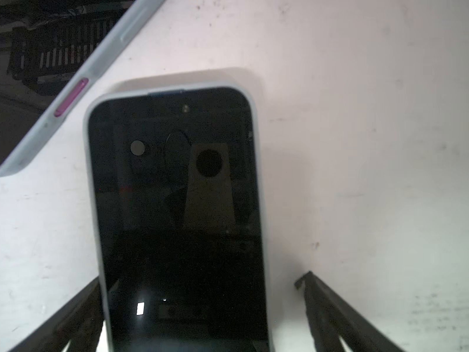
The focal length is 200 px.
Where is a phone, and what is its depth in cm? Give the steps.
Pixel: (171, 142)
Edges: (95, 228), (260, 215)
Size in pixels = sqrt((260 - 95)^2 + (228 - 215)^2) = 166 px
Actual size: about 7.1 cm
Distance = focal length * actual size / size in pixels = 200 * 7.1 / 166 = 8.6 cm
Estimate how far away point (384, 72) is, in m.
0.09
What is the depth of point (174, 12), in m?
0.09
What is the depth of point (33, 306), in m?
0.09
